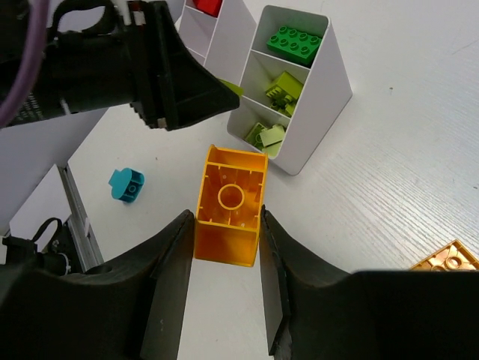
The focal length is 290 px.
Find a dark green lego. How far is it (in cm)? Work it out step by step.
Pixel: (298, 45)
Opposite edges: (288, 59), (298, 31)
Size in pixels = √((298 − 288)² + (59 − 31)²) = 30 px
True size ≈ 3.6 cm
Depth = focal length × true size / size in pixels = 290 × 3.6 / 30 = 34.8 cm
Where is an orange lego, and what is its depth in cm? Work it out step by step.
Pixel: (230, 202)
Opposite edges: (222, 262), (238, 150)
Size in pixels = √((238 − 222)² + (262 − 150)²) = 113 px
True size ≈ 6.0 cm
Depth = focal length × true size / size in pixels = 290 × 6.0 / 113 = 15.4 cm
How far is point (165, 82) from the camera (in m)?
0.235
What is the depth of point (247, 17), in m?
0.437
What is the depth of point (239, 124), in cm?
41.0
